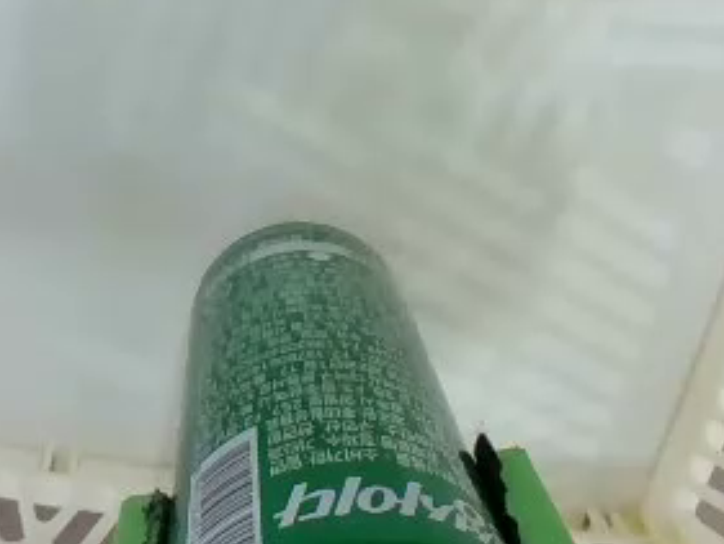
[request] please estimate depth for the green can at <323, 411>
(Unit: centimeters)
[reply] Around 13.2 centimeters
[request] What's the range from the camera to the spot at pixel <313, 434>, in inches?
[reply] Around 5.0 inches
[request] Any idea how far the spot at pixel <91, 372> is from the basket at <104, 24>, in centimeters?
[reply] Around 9.4 centimeters
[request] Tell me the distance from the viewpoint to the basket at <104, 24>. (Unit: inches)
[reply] Around 8.2 inches
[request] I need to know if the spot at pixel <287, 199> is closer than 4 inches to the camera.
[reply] No
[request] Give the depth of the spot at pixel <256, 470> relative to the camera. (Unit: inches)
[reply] Around 4.8 inches
